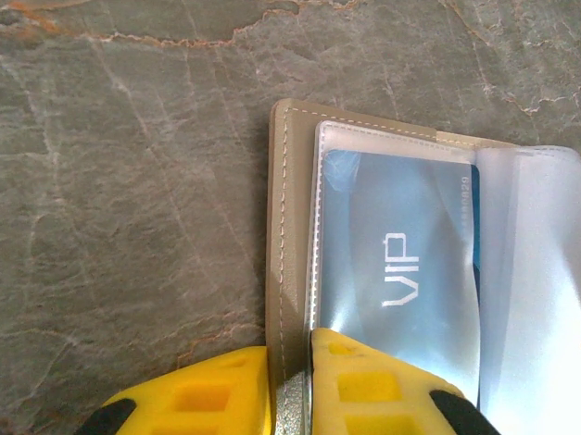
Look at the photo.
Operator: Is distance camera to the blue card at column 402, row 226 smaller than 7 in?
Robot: Yep.
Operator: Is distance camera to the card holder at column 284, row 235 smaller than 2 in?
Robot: Nope.
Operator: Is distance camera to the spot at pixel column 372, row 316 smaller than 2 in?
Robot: Nope.
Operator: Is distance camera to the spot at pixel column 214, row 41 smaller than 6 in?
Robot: Yep.
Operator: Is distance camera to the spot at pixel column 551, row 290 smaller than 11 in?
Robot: Yep.
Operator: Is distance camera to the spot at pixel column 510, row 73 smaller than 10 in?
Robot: Yep.
